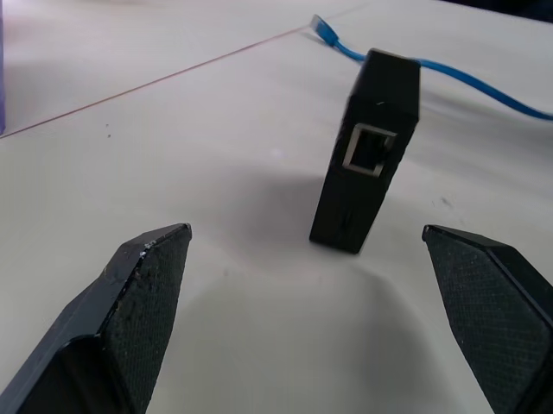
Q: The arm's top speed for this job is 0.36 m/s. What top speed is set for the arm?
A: 0.36 m/s.
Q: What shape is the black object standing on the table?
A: It is a tall rectangular block.
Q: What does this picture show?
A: A black block with a square socket stands on a white surface between two dark gripper fingers, with a blue cable lying behind it.
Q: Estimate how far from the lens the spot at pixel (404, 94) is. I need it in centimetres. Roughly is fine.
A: roughly 10 cm
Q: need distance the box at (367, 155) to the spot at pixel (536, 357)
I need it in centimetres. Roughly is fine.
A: roughly 6 cm
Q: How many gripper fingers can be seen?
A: Two fingers.
